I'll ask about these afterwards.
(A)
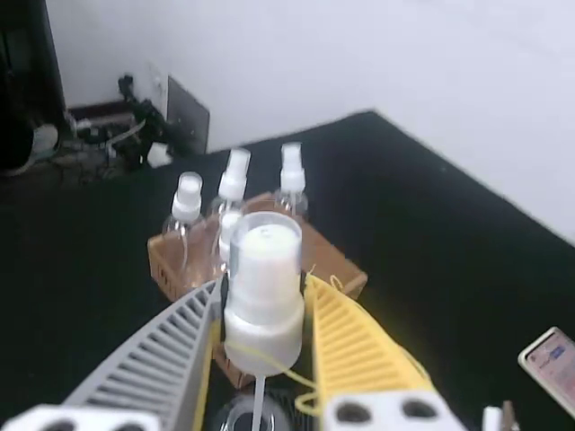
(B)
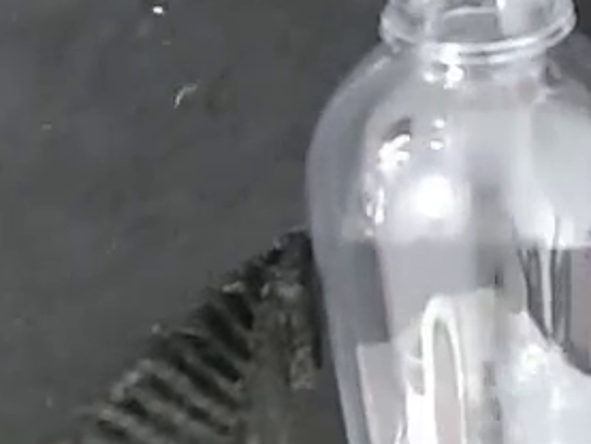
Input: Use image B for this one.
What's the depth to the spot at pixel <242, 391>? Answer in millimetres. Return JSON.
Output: {"answer_mm": 107}
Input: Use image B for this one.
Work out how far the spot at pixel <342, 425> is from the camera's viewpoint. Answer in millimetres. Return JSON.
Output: {"answer_mm": 164}
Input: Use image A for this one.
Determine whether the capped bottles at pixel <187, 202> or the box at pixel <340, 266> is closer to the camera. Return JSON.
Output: {"answer": "capped bottles"}
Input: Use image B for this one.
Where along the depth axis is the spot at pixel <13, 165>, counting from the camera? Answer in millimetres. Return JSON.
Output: {"answer_mm": 148}
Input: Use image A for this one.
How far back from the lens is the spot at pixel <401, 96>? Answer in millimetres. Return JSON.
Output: {"answer_mm": 712}
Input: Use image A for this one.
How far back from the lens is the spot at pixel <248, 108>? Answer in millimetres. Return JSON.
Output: {"answer_mm": 1072}
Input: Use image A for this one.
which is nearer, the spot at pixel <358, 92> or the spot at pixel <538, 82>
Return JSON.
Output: {"answer": "spot at pixel <538, 82>"}
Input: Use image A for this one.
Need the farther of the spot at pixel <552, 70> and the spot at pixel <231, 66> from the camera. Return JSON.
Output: {"answer": "spot at pixel <231, 66>"}
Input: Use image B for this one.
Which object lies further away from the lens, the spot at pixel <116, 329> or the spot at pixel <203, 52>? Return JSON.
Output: {"answer": "spot at pixel <116, 329>"}
